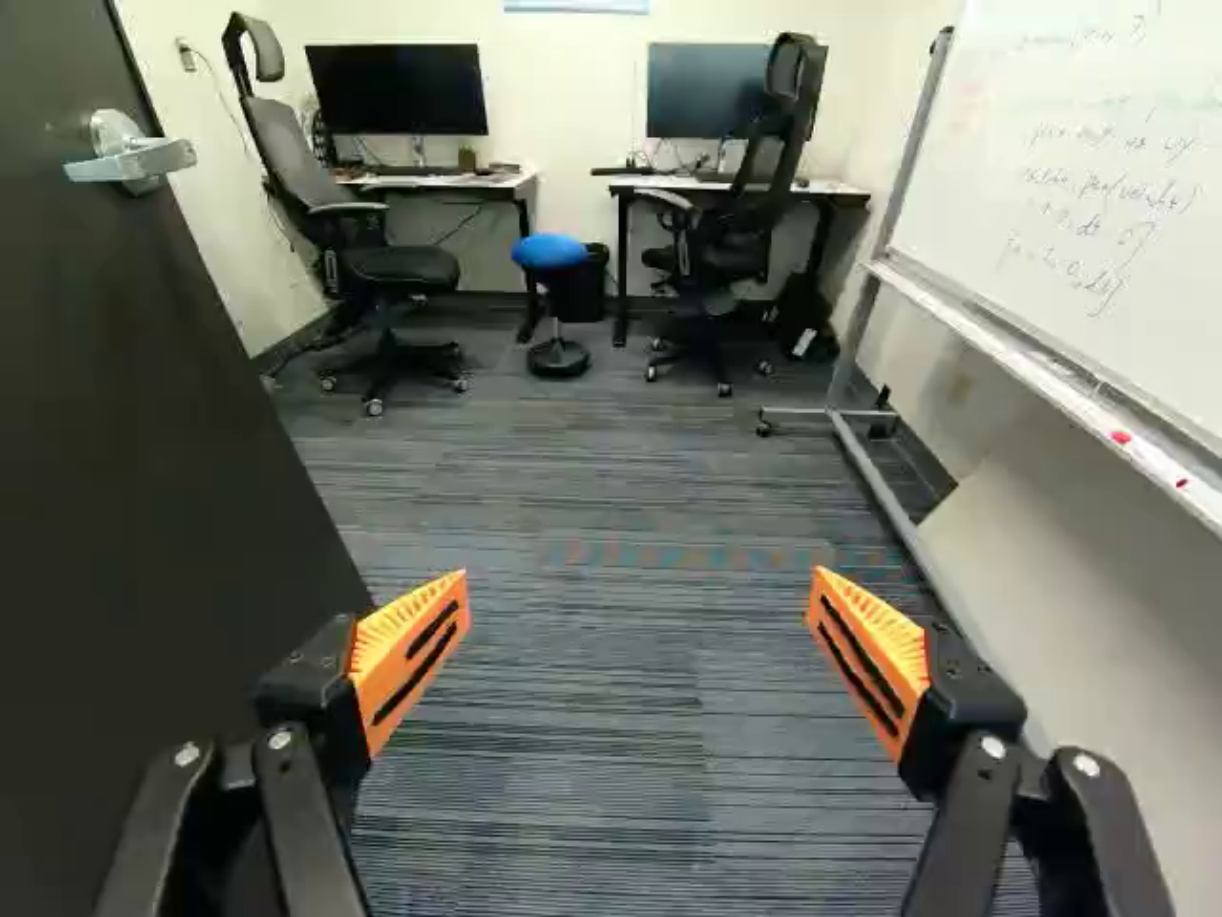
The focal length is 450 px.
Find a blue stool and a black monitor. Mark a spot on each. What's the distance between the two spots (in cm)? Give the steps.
Blue stool: pixel (548, 256), depth ≈ 184.2 cm
Black monitor: pixel (375, 86), depth ≈ 214.0 cm
Difference across the image ≈ 132.1 cm
Depth difference = 214.0 − 184.2 = 29.8 cm
Total distance = √(difference across the image² + depth difference²) = √(132.1² + 29.8²) = 135.4 cm
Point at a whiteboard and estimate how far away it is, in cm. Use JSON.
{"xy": [1062, 199], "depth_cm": 82.8}
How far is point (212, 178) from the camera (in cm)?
187.2
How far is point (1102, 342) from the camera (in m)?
0.742
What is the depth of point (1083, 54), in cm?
78.2
